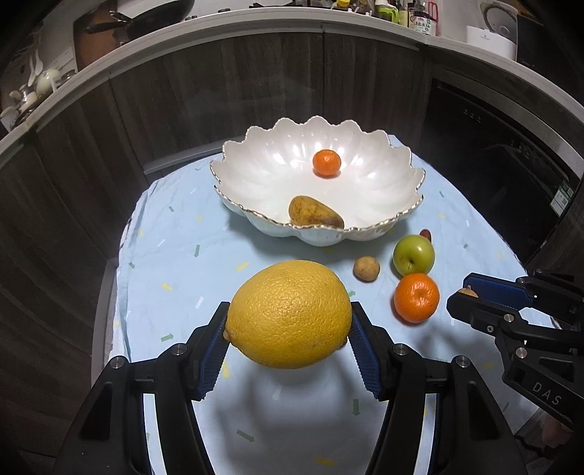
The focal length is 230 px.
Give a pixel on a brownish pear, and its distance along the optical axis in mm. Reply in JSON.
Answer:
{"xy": [313, 213], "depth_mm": 224}

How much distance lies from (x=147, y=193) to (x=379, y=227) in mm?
376

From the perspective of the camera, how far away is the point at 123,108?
39.3 cm

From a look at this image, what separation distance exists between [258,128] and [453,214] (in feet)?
1.136

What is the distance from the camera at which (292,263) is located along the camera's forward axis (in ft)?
0.345

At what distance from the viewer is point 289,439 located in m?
0.132

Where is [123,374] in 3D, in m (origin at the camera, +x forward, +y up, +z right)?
(0.055, -0.045, -0.059)

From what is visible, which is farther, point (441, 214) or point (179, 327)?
point (441, 214)

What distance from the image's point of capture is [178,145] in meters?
0.549

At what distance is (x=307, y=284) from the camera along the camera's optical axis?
3.71 inches

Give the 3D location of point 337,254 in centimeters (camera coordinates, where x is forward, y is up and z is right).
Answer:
(25.1, -0.7, 5.5)

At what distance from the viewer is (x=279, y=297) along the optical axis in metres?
0.089

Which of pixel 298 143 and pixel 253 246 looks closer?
pixel 253 246

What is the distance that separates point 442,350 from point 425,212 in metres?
0.202

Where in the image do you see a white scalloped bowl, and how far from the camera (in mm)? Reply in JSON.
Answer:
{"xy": [394, 175], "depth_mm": 297}

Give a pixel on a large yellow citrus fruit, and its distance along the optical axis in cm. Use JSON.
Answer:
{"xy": [289, 314], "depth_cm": 8.6}

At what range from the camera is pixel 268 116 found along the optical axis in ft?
1.849

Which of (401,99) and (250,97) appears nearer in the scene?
(250,97)

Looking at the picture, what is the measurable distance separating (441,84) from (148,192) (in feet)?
2.879

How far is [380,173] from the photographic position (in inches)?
12.69

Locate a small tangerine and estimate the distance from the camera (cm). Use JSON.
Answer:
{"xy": [326, 163], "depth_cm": 31.6}

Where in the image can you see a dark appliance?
(492, 160)
